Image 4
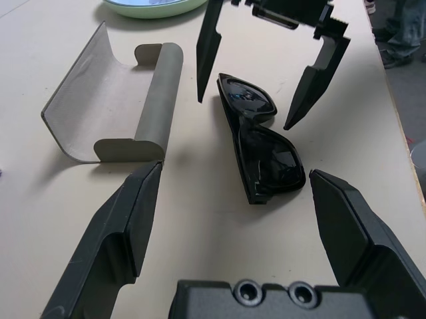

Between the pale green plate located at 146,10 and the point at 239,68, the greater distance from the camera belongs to the pale green plate located at 146,10.
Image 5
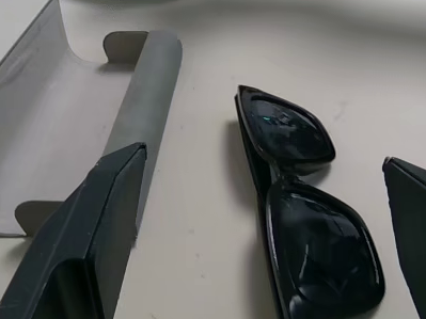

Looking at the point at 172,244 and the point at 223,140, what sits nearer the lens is the point at 172,244.
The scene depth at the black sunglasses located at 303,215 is 19.3 cm.
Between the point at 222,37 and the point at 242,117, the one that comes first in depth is the point at 242,117.
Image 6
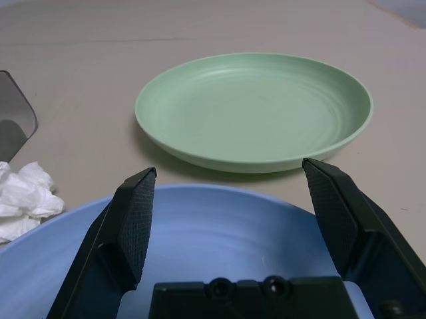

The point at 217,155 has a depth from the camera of 20.1 cm.
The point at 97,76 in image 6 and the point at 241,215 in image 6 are 27.2 cm apart.
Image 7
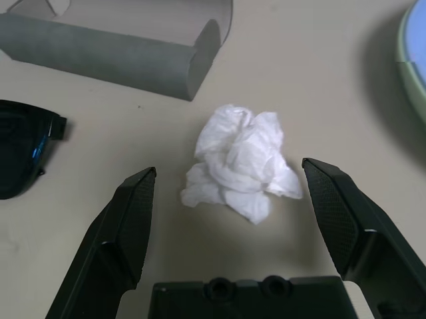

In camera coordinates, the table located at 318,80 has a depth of 17.0 cm.
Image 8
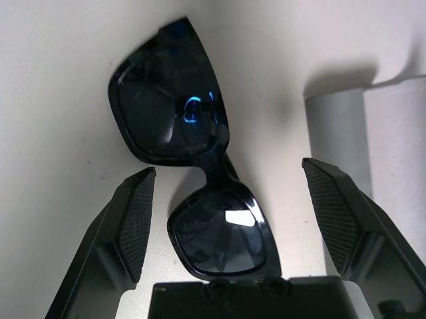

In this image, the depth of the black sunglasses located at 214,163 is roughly 13.6 cm.
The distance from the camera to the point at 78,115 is 12.5 cm.
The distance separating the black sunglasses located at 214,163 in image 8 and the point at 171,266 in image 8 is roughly 6.5 cm.
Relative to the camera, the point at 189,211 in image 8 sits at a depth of 13.7 cm.
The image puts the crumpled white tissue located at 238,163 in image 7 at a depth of 11.7 cm.
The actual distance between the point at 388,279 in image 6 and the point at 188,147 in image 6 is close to 15.9 cm.
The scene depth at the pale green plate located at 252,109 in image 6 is 24.4 cm.
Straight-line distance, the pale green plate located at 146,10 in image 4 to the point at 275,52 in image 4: 20.4 cm.
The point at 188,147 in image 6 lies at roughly 21.0 cm from the camera.
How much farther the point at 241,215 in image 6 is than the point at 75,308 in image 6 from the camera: 8.8 cm.
